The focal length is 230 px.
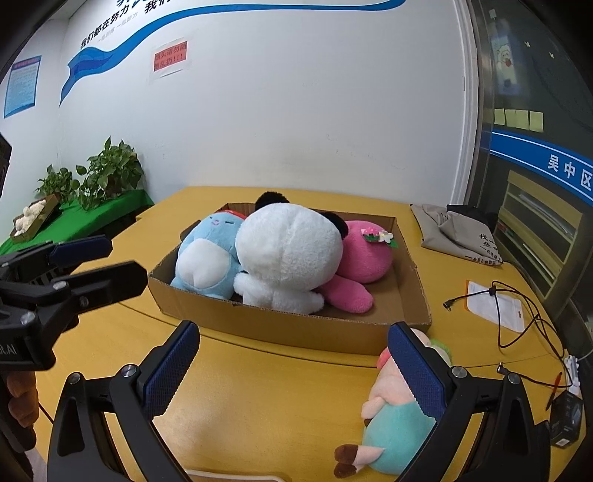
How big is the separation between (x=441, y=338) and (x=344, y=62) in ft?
3.151

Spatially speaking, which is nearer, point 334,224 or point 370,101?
point 334,224

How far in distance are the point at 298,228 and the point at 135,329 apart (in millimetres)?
341

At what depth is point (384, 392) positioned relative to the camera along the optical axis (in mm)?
187

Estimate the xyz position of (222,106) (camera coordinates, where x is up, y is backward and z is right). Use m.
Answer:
(0.663, -0.821, -0.315)

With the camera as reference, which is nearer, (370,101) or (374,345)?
(374,345)

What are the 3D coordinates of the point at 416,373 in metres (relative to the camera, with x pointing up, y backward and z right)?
(-0.049, -0.075, 0.051)

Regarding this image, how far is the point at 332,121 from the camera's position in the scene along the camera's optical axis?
78.9cm

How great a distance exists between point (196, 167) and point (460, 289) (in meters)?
1.178

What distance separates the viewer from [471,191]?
757 mm

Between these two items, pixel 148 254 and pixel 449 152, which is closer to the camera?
pixel 148 254

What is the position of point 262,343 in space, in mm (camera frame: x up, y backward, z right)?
(-135, -327, -47)

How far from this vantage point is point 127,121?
895mm

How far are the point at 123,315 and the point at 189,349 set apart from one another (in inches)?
15.27

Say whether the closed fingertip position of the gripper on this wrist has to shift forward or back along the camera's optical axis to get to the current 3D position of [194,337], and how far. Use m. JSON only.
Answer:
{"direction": "back", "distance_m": 0.027}

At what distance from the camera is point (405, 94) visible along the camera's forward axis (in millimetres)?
654

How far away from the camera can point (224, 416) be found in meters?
0.227

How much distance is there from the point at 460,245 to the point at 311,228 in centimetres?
54.1

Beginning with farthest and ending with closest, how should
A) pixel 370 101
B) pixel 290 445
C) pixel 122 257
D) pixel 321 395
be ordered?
1. pixel 370 101
2. pixel 122 257
3. pixel 321 395
4. pixel 290 445

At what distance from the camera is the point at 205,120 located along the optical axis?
0.864m

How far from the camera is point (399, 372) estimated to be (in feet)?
0.655

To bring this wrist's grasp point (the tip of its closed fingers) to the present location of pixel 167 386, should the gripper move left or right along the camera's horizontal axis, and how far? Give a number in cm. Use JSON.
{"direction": "left", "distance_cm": 5.2}

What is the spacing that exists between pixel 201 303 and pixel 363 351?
24.4 centimetres

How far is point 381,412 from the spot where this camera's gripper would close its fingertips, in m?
0.157

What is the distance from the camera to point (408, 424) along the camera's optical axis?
0.143 metres

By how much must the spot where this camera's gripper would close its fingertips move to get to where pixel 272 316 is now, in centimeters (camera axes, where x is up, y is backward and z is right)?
(-4.2, -15.6, -2.8)

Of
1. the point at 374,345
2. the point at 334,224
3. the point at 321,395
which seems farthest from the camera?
the point at 334,224
